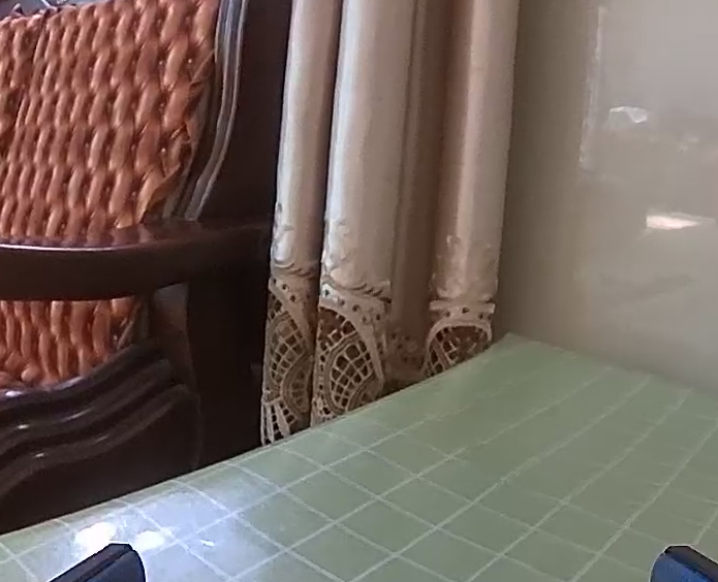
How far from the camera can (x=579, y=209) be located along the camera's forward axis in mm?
698

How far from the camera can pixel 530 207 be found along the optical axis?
731 millimetres

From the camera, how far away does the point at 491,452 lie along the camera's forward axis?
446mm

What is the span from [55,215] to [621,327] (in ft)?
2.23

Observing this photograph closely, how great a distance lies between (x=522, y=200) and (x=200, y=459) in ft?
1.39

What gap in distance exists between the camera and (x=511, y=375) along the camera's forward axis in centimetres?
58.4

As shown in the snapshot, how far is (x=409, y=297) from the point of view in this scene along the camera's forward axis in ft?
2.33

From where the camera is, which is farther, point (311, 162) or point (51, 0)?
point (51, 0)

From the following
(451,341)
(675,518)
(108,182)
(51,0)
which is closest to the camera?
(675,518)

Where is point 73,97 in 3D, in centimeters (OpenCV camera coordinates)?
(-37.7, -26.1, 95.2)

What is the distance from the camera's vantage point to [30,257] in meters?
0.57

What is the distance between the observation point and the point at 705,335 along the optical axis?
62.7 centimetres

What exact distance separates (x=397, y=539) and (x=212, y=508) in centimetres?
9.1

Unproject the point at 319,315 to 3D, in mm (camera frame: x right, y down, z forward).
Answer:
(-35, 21, 686)

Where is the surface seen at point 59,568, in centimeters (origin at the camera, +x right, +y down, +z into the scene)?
(-12.9, 11.5, 29.6)

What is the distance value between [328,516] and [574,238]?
1.428ft

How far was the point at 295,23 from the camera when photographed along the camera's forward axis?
66.4 cm

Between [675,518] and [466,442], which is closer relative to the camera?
[675,518]

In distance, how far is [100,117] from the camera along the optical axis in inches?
35.19

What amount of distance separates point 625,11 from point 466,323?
32.7 centimetres

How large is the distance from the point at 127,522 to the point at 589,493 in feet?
0.81

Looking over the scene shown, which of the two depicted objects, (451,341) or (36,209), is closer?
(451,341)

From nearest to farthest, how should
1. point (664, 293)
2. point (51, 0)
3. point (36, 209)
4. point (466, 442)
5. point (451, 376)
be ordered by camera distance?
point (466, 442) < point (451, 376) < point (664, 293) < point (36, 209) < point (51, 0)
